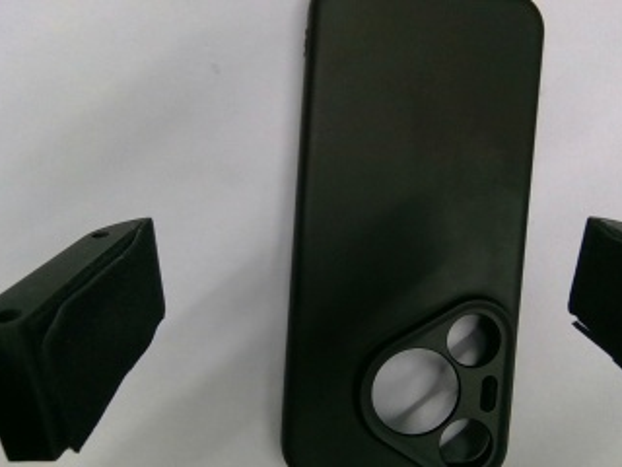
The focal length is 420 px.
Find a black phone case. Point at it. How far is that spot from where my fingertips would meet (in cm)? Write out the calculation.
Where the fingertips would meet: at (377, 241), depth ≈ 11.2 cm
Black phone case: at (424, 65), depth ≈ 13.4 cm
Ahead = object depth − fingertip depth = 13.4 − 11.2 = 2.2 cm
Right of the fingertips ≈ 1.7 cm
Down from the fingertips ≈ -5.6 cm
Straight-line distance = √(ahead² + right² + down²) = √(2.2² + 1.7² + (-5.6)²) = 6.3 cm
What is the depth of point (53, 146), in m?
0.133
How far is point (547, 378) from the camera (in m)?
0.156
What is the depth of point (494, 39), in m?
0.136
